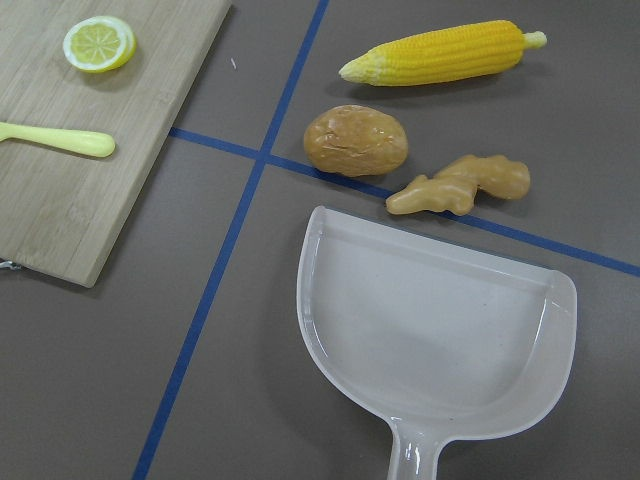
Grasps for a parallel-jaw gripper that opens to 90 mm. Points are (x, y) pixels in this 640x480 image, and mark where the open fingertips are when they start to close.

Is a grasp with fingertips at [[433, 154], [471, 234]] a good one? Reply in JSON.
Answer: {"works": true}

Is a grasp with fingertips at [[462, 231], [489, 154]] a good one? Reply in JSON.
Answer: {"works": true}

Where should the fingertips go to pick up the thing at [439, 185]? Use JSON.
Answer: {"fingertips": [[437, 160], [467, 227]]}

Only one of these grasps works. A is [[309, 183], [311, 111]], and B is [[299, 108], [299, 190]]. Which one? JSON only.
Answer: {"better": "A", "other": "slips"}

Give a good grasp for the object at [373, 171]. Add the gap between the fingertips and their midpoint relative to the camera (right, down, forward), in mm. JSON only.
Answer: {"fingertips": [[331, 106], [337, 187]], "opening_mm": 85, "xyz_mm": [13, -89, 427]}

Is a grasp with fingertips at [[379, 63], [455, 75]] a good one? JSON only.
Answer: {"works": false, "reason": "too_narrow"}

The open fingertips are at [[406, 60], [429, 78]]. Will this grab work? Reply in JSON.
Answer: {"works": false, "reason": "too_narrow"}

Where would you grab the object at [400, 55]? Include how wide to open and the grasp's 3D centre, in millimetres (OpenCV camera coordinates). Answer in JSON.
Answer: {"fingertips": [[434, 29], [456, 101]], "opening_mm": 89, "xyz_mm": [127, -181, 472]}

